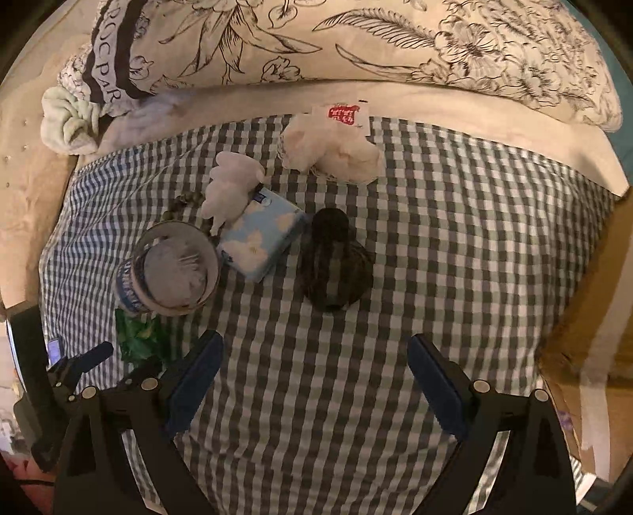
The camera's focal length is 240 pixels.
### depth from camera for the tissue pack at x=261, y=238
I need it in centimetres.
around 18.1 centimetres

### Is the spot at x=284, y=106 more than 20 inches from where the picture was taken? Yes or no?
no

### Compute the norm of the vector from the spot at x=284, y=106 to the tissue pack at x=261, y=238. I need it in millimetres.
around 162 millimetres

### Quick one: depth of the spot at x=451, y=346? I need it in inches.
around 6.2 inches

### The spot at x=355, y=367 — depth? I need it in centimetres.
around 16.5 centimetres

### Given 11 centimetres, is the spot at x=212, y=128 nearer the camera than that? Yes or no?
no

